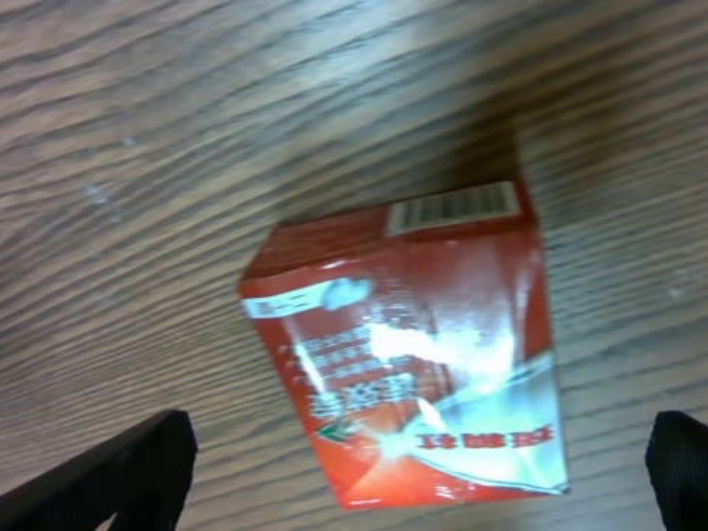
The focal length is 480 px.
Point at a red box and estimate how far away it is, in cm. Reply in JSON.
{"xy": [406, 354], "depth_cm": 11.8}
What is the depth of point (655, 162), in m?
0.123
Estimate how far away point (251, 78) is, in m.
0.120
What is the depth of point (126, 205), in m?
0.139
